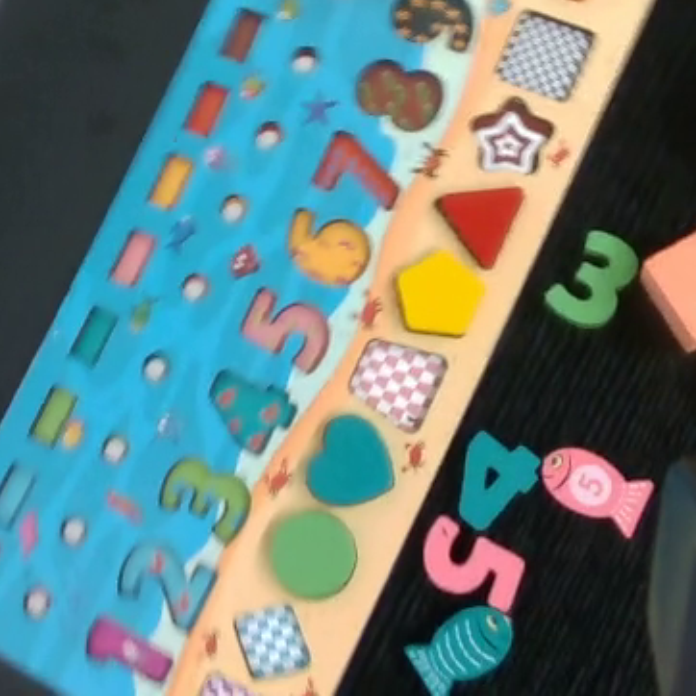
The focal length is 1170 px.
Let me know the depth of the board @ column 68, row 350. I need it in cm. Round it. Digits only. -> 51
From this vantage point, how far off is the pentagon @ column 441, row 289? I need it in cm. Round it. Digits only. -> 48
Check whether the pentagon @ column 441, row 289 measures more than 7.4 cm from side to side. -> no
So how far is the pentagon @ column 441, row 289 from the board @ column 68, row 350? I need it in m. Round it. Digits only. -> 0.17
